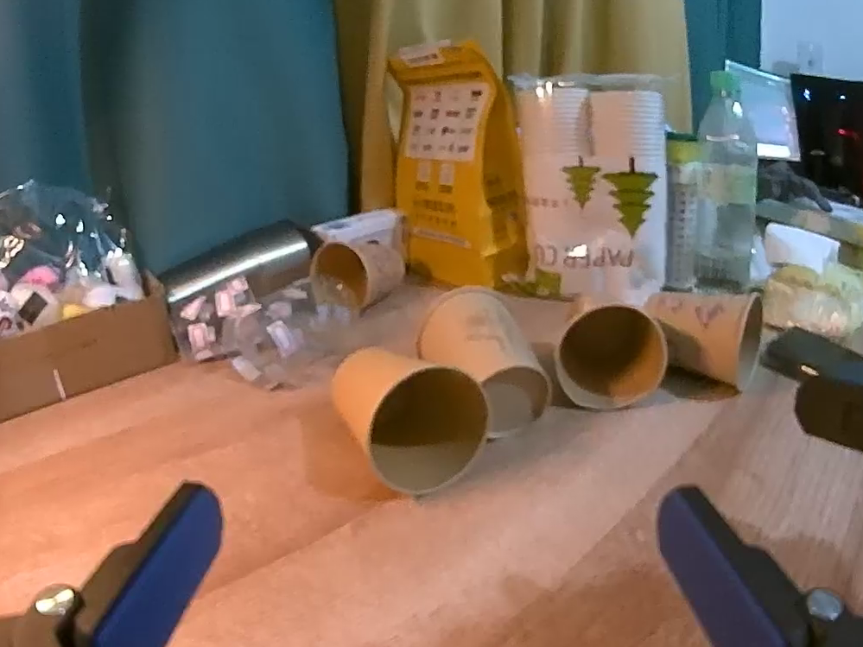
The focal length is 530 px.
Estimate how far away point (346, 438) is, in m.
0.318
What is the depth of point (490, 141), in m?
0.497
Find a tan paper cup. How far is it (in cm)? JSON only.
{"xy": [470, 332], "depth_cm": 31.4}
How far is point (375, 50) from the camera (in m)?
0.503
